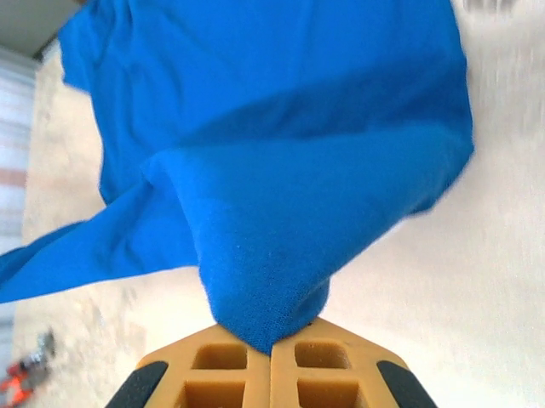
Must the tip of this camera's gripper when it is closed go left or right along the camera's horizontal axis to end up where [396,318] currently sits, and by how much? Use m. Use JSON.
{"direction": "right", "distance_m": 0.080}

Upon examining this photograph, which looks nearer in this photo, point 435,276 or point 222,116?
point 435,276

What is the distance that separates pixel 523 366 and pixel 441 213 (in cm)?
8.8

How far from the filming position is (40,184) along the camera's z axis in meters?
0.620

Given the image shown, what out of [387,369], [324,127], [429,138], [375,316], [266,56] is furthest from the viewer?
[266,56]

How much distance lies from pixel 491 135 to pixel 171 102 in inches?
12.07

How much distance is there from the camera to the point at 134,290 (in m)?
0.394

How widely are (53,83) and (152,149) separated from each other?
42.4cm

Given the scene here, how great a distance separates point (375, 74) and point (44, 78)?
2.331 ft

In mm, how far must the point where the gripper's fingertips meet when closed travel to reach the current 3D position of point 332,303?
158

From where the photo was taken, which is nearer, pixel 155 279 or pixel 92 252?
pixel 92 252

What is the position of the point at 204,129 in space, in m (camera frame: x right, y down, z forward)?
(-0.066, -0.073, 0.337)

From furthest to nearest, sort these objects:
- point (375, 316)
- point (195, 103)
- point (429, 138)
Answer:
point (195, 103) > point (375, 316) > point (429, 138)

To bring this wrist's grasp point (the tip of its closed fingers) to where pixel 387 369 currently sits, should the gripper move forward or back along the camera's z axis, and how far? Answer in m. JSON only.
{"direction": "back", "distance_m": 0.033}

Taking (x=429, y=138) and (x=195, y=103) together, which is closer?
(x=429, y=138)

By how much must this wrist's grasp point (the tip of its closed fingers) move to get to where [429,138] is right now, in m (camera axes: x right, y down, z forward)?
(0.088, -0.069, 0.091)

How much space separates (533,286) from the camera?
0.174m

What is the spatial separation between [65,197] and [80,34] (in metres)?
0.257

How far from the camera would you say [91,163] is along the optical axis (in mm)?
501

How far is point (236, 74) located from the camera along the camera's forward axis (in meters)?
0.325

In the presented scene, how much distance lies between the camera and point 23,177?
719 millimetres

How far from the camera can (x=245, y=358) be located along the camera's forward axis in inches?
2.81

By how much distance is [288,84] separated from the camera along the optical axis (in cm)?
28.4

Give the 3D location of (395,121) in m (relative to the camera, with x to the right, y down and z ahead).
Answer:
(0.084, -0.054, 0.224)

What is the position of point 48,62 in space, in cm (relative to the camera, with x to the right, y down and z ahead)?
(-44.9, -28.3, 67.3)

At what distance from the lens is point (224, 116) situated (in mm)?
324

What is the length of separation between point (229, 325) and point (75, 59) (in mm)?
596
